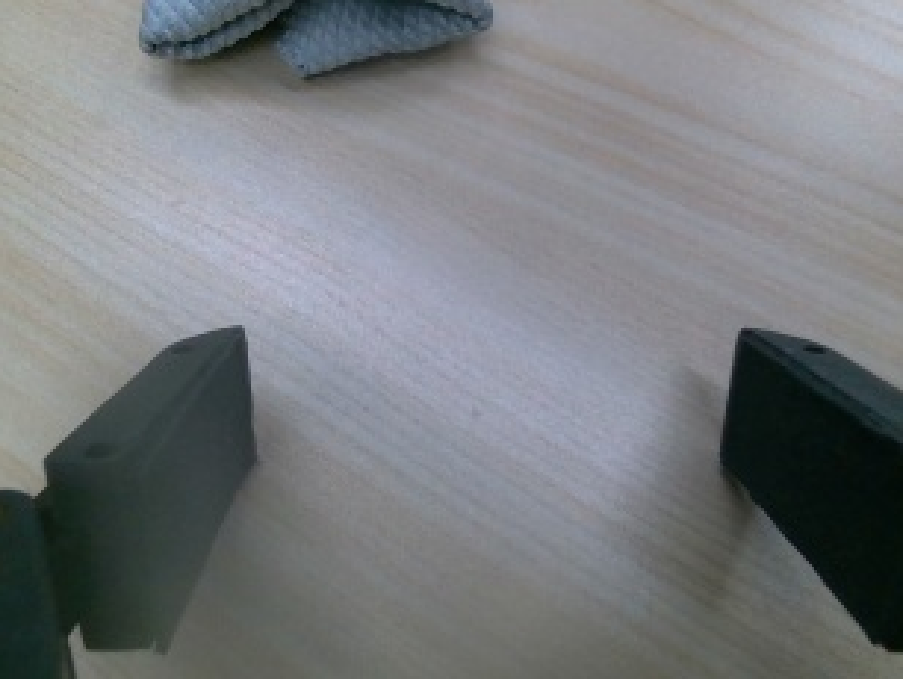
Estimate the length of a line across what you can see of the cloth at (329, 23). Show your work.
Physical size ≈ 6.7 cm
Edge pixels: (140, 23), (488, 23)
Size in pixels = 488 − 140 = 348 px
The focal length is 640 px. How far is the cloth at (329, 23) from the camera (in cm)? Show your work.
Distance = focal length × physical size ÷ size in pixels = 640 × 6.7 ÷ 348 = 12.3 cm
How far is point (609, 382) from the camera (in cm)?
10.9
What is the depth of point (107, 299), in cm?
11.5
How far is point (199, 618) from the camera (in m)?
0.096
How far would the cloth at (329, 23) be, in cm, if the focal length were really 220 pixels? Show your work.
Distance = focal length × physical size ÷ size in pixels = 220 × 6.7 ÷ 348 = 4.2 cm
